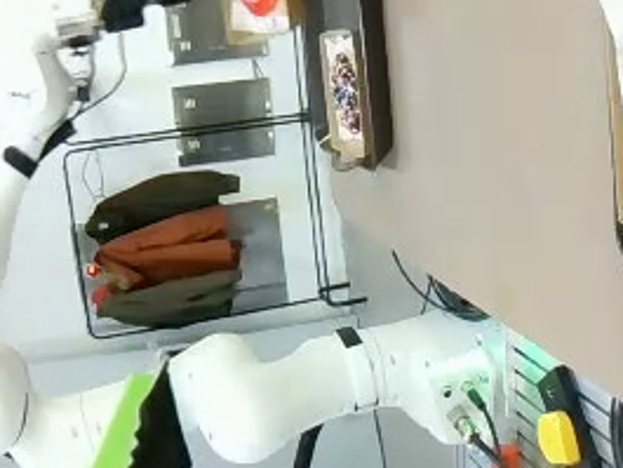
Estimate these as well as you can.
- the depth at the point at [257, 175]?
1: 800 cm
2: 2575 cm
3: 1435 cm
4: 446 cm
- 4
- how far away is the point at [259, 372] from the point at [285, 201]
1: 347 cm
2: 753 cm
3: 1633 cm
- 1
- Is the point at [259, 372] more in the foreground than the point at [285, 201]?
1: No
2: Yes
- 2
- Looking at this photo, what's the depth of the point at [240, 59]?
1: 433 cm
2: 157 cm
3: 261 cm
4: 718 cm
- 1
- I'd like the distance from the camera to the point at [142, 99].
1: 719 cm
2: 427 cm
3: 2037 cm
4: 1210 cm
- 2
